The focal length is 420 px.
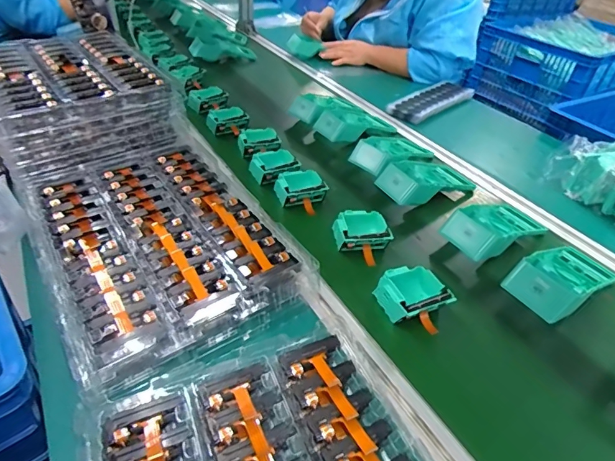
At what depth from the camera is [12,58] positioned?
743 millimetres

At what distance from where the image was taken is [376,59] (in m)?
1.261

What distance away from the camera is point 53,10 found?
1.216 metres

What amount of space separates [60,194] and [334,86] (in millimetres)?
815

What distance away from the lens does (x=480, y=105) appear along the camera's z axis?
110.7 cm

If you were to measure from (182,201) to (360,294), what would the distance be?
285 millimetres

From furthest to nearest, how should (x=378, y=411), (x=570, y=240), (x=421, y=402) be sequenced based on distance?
(x=570, y=240) → (x=421, y=402) → (x=378, y=411)

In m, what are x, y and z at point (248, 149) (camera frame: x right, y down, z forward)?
(-0.112, -0.154, 0.792)

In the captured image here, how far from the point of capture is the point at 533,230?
670 mm

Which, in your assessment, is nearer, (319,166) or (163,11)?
(319,166)

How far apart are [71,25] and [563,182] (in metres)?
1.332

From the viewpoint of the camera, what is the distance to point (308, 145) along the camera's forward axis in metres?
0.904

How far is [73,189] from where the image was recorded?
23.40 inches

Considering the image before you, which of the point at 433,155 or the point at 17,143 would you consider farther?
the point at 433,155

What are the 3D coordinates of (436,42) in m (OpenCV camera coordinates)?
(0.364, -0.529, 1.173)

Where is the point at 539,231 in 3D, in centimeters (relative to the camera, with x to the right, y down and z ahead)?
(38.0, 0.2, 68.4)

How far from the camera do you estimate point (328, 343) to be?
1.436 ft

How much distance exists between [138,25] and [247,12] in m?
0.371

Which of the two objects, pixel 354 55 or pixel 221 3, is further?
pixel 221 3

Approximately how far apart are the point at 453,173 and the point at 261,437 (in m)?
0.627

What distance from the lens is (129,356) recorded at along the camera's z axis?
0.410 metres

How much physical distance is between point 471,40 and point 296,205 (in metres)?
0.835

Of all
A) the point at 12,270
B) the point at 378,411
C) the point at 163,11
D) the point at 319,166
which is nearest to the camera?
the point at 378,411
